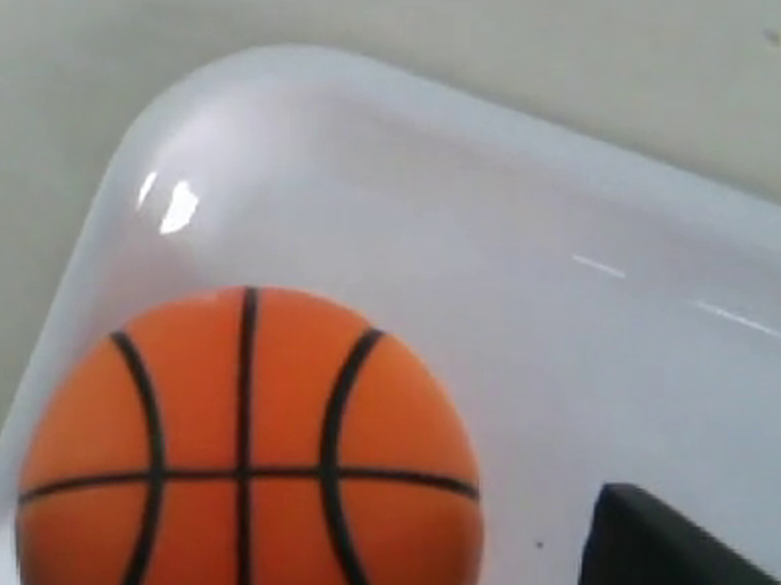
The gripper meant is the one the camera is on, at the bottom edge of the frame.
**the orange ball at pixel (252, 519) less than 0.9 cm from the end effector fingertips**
No

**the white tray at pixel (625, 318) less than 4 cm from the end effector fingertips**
No

